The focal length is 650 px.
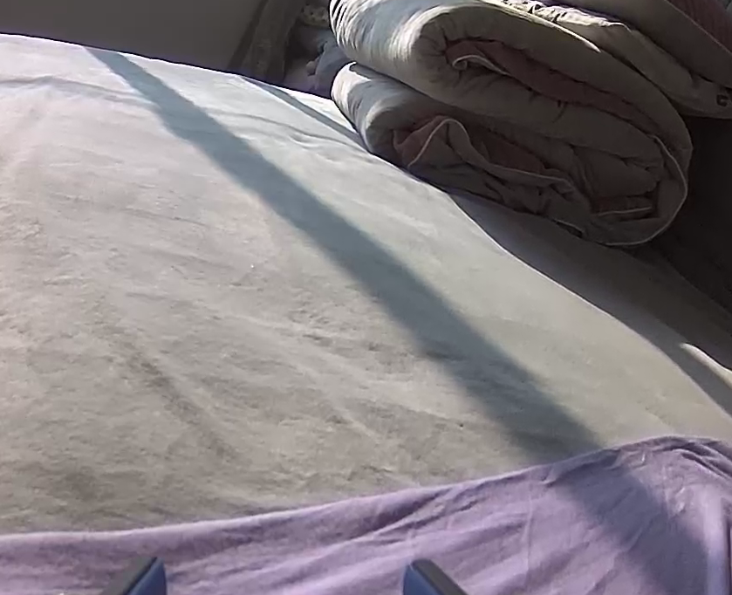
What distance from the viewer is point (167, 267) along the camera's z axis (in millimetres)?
314

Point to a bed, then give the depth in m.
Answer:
[81, 292], 0.262 m

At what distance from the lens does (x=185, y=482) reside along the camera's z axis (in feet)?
0.603

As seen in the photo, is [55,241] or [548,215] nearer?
[55,241]

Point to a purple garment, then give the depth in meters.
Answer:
(290, 571), 0.167 meters

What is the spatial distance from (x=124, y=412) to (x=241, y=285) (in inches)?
5.31

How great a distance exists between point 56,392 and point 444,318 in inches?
9.80

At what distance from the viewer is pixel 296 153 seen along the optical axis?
68.0 cm

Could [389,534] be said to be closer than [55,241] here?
Yes

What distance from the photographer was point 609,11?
0.873 meters

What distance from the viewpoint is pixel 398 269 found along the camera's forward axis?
0.443 meters

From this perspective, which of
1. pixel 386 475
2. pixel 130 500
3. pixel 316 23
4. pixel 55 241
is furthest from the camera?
pixel 316 23

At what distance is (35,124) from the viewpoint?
483 mm

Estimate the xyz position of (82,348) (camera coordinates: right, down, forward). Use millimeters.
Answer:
(-104, 17, 225)

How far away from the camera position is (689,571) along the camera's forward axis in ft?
0.809

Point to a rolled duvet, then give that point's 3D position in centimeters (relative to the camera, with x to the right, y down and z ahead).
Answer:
[509,126], at (19.6, -23.5, 85.6)

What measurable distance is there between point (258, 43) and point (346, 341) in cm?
195.0

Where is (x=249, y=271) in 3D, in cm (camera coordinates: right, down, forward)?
(-6.2, -1.4, 34.8)

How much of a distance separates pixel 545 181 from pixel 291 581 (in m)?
0.795

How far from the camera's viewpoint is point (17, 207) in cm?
31.8
